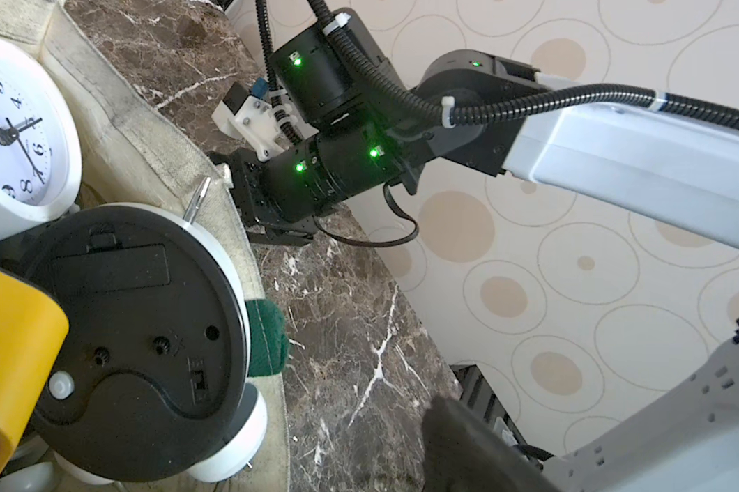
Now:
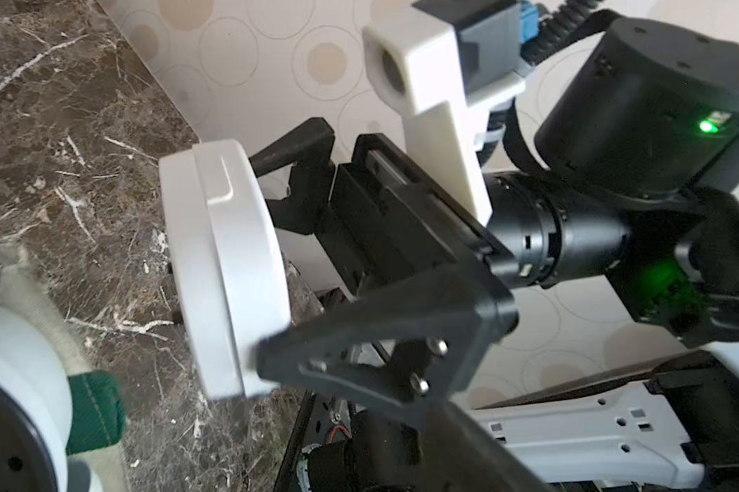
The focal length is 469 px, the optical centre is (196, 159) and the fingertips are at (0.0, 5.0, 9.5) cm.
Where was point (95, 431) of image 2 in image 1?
[261, 357]
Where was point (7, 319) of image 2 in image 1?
[204, 231]
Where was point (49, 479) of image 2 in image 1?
[241, 349]
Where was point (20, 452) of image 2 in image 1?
[218, 320]
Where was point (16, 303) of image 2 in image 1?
[210, 221]
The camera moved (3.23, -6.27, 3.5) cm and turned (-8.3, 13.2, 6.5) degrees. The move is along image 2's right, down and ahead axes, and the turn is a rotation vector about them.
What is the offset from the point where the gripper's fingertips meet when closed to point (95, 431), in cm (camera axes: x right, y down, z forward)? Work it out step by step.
Match in image 1: (261, 357)
Lens distortion: small
Corrected for the turn = (261, 357) rotated by (8.3, -13.2, -6.5) degrees = (169, 277)
Disparity in y = 277 - 431 = -154 px
Pixels from centre = 277 - 159 = 118 px
Depth = (focal length * move down - pixels from centre * move ahead) / disparity = (469 * (-6.27) - 118 * 3.5) / (-154) = (-2940.63 - 413) / (-154) = -3353.63 / (-154) = 21.8 cm
Right of the camera ≈ -4.7 cm
Down from the camera ≈ 11.8 cm
Offset = (right, down, depth) - fingertips = (-4.7, 11.8, 21.8) - (0.0, 5.0, 9.5) = (-4.7, 6.8, 12.3) cm
Between the fingers? no
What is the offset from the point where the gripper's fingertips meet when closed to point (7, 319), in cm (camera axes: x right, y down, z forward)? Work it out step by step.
Match in image 1: (204, 231)
Lens distortion: small
Corrected for the turn = (204, 231) rotated by (8.3, -13.2, -6.5) degrees = (99, 168)
Disparity in y = 168 - 319 = -151 px
Pixels from centre = 168 - 159 = 9 px
Depth = (focal length * move down - pixels from centre * move ahead) / disparity = (469 * (-6.27) - 9 * 3.5) / (-151) = (-2940.63 - 31.5) / (-151) = -2972.13 / (-151) = 19.7 cm
Right of the camera ≈ -8.0 cm
Down from the camera ≈ 6.3 cm
Offset = (right, down, depth) - fingertips = (-8.0, 6.3, 19.7) - (0.0, 5.0, 9.5) = (-8.0, 1.3, 10.2) cm
Between the fingers? no
